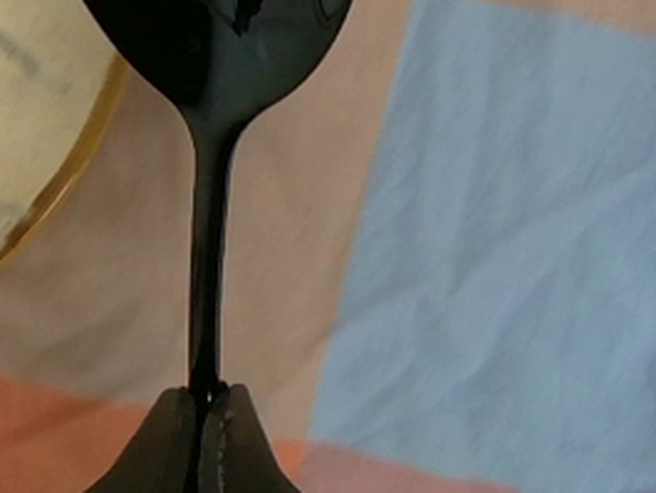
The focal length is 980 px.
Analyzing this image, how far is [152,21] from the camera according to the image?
0.120 m

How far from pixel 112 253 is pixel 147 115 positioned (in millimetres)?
31

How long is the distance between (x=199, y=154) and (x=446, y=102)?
0.286ft

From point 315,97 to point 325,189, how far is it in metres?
0.019

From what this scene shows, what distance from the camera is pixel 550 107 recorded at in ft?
0.673

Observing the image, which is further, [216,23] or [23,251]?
[23,251]

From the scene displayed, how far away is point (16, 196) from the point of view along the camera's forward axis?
0.196 meters

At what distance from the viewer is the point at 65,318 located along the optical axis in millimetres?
212

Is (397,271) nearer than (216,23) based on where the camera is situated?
No

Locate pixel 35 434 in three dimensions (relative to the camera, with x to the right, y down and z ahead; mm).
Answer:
(-67, 43, 219)

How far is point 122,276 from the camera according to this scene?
21.1 centimetres

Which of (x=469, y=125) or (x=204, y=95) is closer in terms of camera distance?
(x=204, y=95)

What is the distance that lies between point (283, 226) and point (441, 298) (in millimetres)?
38

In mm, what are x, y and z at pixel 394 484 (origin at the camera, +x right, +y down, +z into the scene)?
(15, 55, 226)

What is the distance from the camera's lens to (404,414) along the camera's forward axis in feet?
0.726

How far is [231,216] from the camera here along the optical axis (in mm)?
208

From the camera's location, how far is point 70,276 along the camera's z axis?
0.210 m

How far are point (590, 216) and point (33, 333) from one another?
123 millimetres

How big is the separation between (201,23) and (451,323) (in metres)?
0.113

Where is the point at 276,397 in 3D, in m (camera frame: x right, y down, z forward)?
(-0.012, 0.034, 0.220)

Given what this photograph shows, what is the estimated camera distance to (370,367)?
218mm
